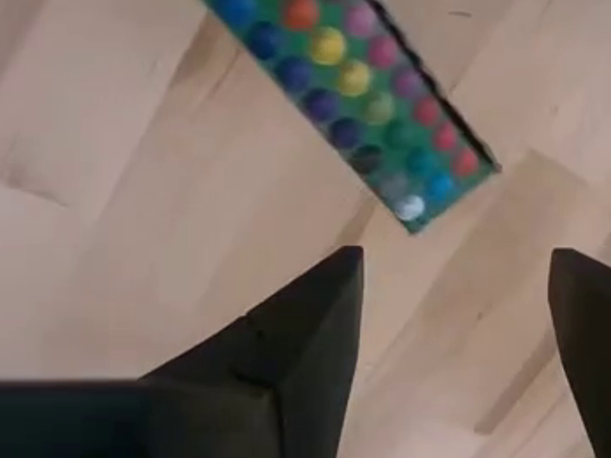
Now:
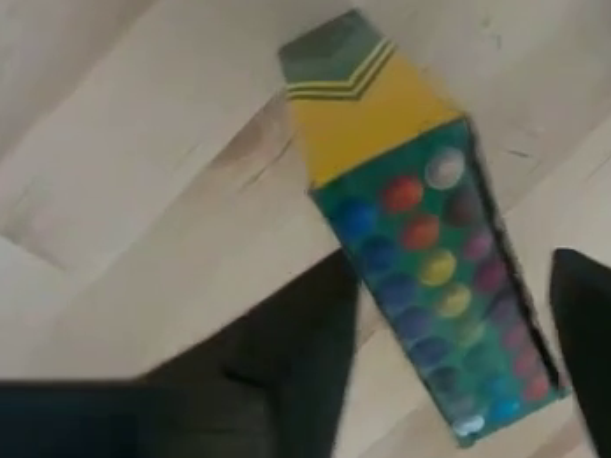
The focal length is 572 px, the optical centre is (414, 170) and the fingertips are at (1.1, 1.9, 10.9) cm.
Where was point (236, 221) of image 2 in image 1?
[211, 130]
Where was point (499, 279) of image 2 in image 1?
[395, 56]
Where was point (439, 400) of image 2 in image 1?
[372, 182]
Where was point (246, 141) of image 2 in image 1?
[200, 52]
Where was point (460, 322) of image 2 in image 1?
[367, 100]
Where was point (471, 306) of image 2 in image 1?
[373, 83]
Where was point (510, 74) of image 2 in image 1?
out of view
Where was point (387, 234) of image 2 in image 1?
[269, 18]
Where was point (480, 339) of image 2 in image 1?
[392, 116]
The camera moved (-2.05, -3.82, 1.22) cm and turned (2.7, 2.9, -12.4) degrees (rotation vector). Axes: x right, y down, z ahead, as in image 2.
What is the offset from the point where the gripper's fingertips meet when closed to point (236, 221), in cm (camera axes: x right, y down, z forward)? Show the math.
Match in image 1: (211, 130)
Lens distortion: small
Without the rotation = (211, 130) rotated by (-2.7, -2.9, 12.4) degrees = (190, 110)
Disparity in y = 110 - 221 = -111 px
Pixels from centre = 110 - 170 = -60 px
Depth = (focal length · move down - pixels from centre · move ahead) / disparity = (572 · (-3.82) - (-60) · 1.22) / (-111) = (-2185.04 - (-73.2)) / (-111) = -2111.84 / (-111) = 19.0 cm
Right of the camera = (x - centre x) · depth / focal length = (236 - 414) · 19.0 / 572 = -5.9 cm
Down from the camera = (y - centre y) · depth / focal length = (221 - 170) · 19.0 / 572 = 1.7 cm
Offset = (right, down, depth) - fingertips = (-5.9, 1.7, 19.0) - (1.1, 1.9, 10.9) = (-7.0, -0.2, 8.1) cm
Between the fingers? no
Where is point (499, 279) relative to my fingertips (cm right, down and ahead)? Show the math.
Match in image 1: (395, 56)
Lens distortion: small
Without the rotation = (395, 56) rotated by (-2.7, -2.9, 12.4) degrees = (388, 79)
Disparity in y = 79 - 279 = -200 px
Pixels from centre = 79 - 170 = -91 px
Depth = (focal length · move down - pixels from centre · move ahead) / disparity = (572 · (-3.82) - (-91) · 1.22) / (-200) = (-2185.04 - (-111.02)) / (-200) = -2074.02 / (-200) = 10.4 cm
Right of the camera = (x - centre x) · depth / focal length = (499 - 414) · 10.4 / 572 = 1.5 cm
Down from the camera = (y - centre y) · depth / focal length = (279 - 170) · 10.4 / 572 = 2.0 cm
Offset = (right, down, depth) - fingertips = (1.5, 2.0, 10.4) - (1.1, 1.9, 10.9) = (0.4, 0.1, -0.5) cm
Between the fingers? yes
